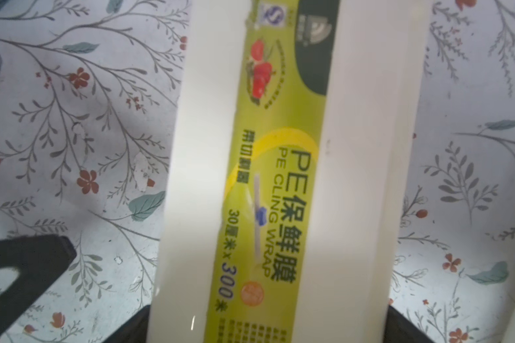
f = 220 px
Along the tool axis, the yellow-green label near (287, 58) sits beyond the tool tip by 2.2 centimetres.
